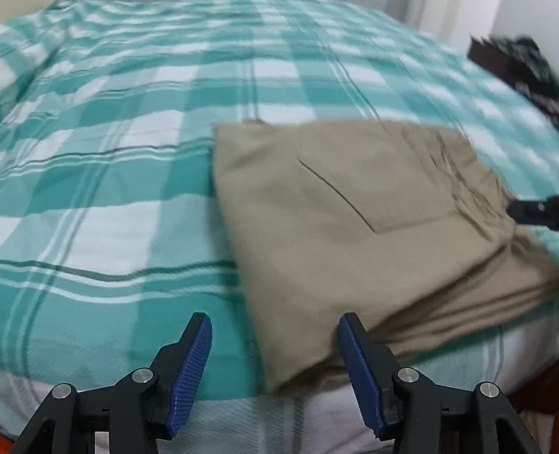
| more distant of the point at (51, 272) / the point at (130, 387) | The point at (51, 272). |
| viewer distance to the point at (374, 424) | 6.4 centimetres. |
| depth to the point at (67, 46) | 56.3 centimetres. |
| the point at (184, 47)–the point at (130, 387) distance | 65.9 centimetres. |
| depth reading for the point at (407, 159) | 23.7 centimetres. |
